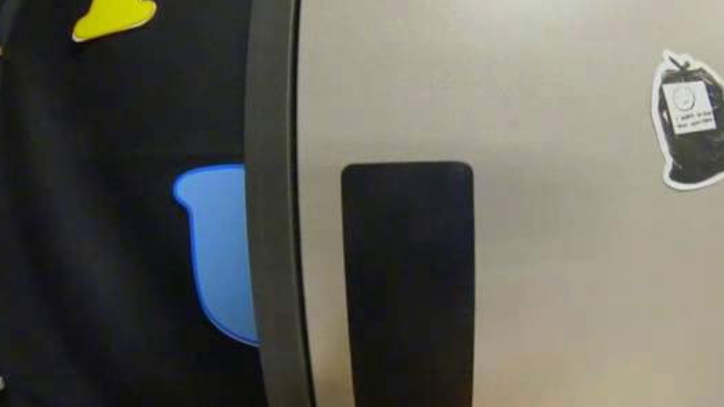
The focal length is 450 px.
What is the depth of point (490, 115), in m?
0.129
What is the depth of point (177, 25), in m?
0.525
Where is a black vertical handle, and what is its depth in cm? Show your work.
Pixel: (404, 200)
Opposite edges: (352, 358), (472, 358)
Size in the image = 472 - 352 = 120 px
Physical size ≈ 2.8 cm
Distance from the camera = focal length · physical size / size in the image = 450 · 2.8 / 120 = 10.5 cm
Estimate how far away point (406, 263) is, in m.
0.099
